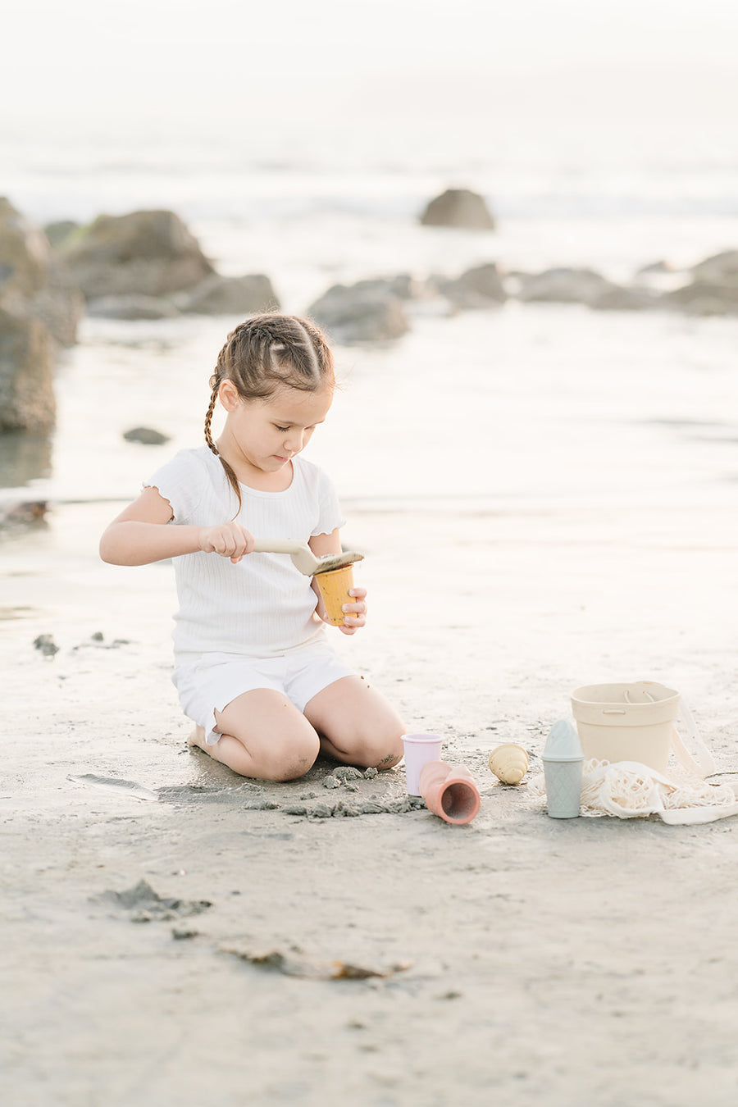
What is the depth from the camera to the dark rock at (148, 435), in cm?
832.0
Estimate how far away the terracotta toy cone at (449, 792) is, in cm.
293.6
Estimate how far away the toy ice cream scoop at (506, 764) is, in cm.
316.2
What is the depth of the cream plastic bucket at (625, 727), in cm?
304.7
